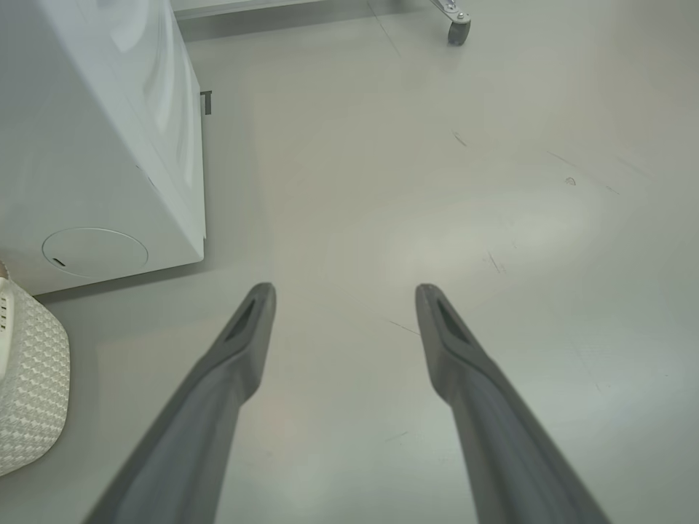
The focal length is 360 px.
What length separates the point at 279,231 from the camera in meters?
0.53

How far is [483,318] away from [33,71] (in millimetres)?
496

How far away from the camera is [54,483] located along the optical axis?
0.35 meters

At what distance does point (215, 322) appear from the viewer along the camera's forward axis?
449mm

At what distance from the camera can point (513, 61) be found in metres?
0.77

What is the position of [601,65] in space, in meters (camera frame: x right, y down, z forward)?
(0.535, -0.417, 0.765)

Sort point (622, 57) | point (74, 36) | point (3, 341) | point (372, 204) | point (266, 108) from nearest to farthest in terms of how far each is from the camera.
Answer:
point (74, 36), point (3, 341), point (372, 204), point (266, 108), point (622, 57)

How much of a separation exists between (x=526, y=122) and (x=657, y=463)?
54.7 centimetres

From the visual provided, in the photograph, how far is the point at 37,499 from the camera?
0.34m

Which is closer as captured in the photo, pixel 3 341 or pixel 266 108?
pixel 3 341

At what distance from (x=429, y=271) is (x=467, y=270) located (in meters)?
0.05

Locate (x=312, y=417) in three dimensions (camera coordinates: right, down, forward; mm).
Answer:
(-41, 172, 394)

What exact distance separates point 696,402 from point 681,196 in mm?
336

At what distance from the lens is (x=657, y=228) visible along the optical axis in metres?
0.54

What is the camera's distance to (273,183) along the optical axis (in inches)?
22.73

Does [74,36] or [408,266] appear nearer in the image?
[74,36]

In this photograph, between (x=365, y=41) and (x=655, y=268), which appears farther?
(x=365, y=41)

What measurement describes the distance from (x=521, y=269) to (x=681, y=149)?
16.80 inches

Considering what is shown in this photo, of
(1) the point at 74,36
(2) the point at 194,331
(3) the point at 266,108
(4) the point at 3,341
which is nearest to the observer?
(1) the point at 74,36

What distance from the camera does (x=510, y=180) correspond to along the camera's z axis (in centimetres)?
58.6

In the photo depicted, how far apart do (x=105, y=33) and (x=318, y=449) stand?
0.44 m

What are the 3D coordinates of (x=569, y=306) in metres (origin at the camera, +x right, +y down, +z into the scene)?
(0.281, 0.058, 0.469)

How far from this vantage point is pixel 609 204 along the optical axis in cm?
56.2
